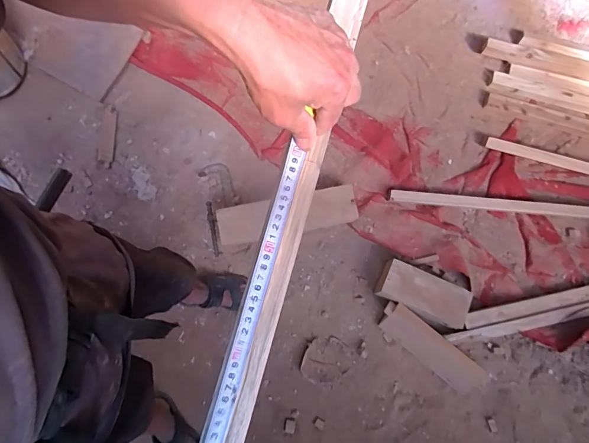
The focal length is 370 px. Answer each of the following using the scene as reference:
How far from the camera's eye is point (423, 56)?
4.718 feet

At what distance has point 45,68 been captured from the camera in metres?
1.34

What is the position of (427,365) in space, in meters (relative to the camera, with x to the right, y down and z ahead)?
(0.422, 0.455, 1.183)

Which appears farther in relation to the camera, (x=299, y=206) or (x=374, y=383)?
(x=374, y=383)

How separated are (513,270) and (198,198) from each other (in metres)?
1.12

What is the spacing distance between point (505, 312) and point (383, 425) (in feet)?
1.75

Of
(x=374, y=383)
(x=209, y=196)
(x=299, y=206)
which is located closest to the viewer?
(x=299, y=206)

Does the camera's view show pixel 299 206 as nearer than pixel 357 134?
Yes

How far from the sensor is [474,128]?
1.39 m

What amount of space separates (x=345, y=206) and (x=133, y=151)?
31.73 inches

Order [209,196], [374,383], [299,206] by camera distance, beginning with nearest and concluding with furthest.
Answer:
1. [299,206]
2. [374,383]
3. [209,196]

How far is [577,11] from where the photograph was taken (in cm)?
149.5

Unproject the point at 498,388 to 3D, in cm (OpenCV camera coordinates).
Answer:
(64.1, 52.4, 117.8)

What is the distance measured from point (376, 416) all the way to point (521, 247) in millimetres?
749

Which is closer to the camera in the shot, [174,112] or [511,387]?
[511,387]

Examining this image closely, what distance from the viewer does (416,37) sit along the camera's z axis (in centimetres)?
147.3

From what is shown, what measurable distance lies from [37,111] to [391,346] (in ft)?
4.83

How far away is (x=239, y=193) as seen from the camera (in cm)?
135.6

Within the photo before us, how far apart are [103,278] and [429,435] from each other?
110.7 cm

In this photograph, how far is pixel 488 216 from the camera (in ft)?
4.33

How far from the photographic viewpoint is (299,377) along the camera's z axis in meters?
1.19

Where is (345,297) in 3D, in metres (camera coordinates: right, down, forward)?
(0.172, 0.253, 1.255)

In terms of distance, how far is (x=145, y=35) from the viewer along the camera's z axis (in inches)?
54.30
